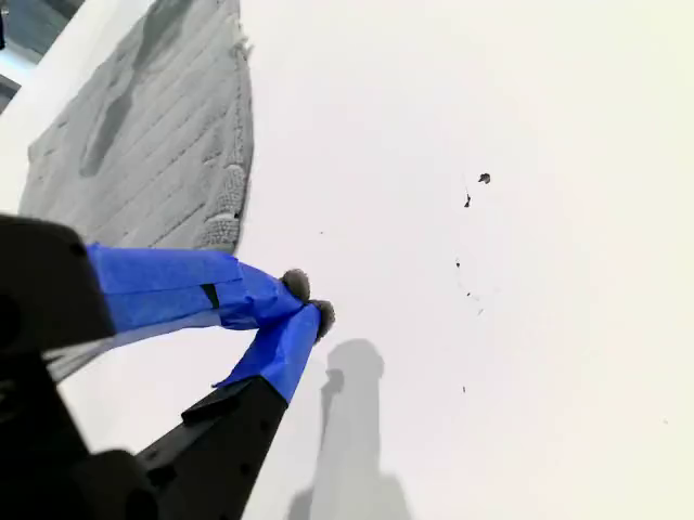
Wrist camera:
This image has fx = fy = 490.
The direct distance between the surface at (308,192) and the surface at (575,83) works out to 4.2 inches.
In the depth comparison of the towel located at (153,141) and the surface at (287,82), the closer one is the surface at (287,82).
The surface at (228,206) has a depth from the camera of 9.4 inches.
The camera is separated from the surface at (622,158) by 5.0 inches.
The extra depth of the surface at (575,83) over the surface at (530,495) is 1.2 inches.
